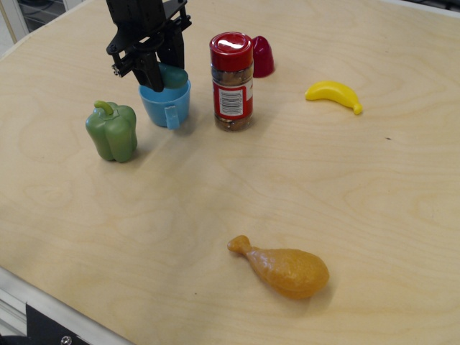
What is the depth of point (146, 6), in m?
0.381
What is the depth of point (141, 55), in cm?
40.1
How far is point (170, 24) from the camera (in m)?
0.425
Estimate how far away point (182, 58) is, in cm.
45.0
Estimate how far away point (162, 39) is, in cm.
42.6
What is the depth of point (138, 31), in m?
0.400
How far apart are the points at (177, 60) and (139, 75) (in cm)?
4.2
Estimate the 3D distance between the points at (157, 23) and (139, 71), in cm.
5.7
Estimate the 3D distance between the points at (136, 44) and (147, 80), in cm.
3.5
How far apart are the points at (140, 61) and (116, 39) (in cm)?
2.8
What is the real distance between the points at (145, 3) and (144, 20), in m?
0.014
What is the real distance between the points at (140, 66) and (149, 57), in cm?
1.3
